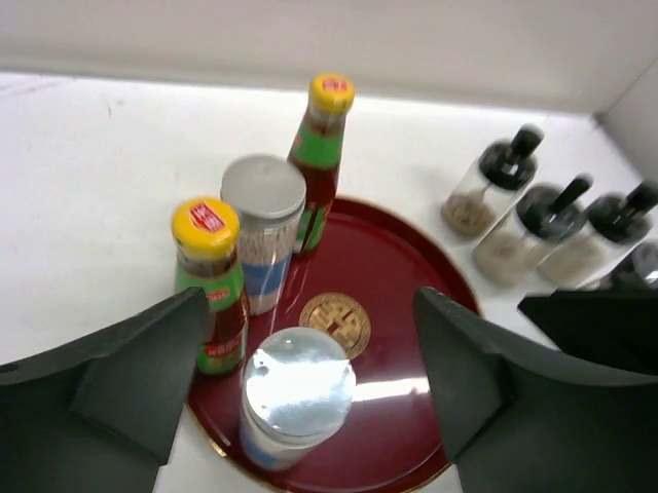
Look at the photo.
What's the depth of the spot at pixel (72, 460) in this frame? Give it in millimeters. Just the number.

72

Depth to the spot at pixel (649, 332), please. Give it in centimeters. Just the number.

20.1

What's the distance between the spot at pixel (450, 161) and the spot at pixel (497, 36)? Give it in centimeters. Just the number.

21.6

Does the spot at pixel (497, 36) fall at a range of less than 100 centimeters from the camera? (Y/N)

Y.

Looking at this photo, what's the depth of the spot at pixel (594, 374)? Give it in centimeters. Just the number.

6.7

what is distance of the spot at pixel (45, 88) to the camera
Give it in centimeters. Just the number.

49.2

